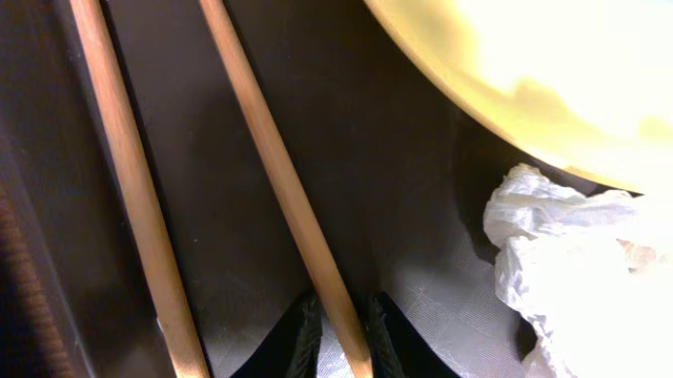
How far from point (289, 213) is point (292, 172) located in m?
0.01

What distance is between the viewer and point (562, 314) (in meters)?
0.07

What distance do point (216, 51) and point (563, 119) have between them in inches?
3.29

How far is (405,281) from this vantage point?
0.10 meters

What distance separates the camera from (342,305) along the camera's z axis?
9.2 centimetres

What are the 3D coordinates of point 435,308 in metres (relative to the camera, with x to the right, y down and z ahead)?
(0.027, 0.034, 0.097)

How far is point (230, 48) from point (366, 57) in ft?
0.11

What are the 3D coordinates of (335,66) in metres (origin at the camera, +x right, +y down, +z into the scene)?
(-0.001, -0.031, 0.086)

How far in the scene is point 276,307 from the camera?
0.315 feet

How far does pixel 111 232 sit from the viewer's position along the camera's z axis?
90 mm

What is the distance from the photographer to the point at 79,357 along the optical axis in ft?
0.27

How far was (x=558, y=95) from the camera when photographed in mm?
80

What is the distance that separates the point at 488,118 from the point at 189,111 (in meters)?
0.07

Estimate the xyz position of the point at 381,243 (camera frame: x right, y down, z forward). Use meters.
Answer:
(0.011, 0.015, 0.093)

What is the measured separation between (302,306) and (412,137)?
5.1cm

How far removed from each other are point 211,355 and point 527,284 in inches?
3.38

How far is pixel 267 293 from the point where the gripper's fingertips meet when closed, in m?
0.02

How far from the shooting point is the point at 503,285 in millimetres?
78

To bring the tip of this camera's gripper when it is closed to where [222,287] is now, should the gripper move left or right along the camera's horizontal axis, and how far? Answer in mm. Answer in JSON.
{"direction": "left", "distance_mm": 32}

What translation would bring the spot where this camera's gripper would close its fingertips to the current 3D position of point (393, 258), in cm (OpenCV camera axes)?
(1.6, -1.5, -0.1)

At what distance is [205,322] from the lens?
0.10m
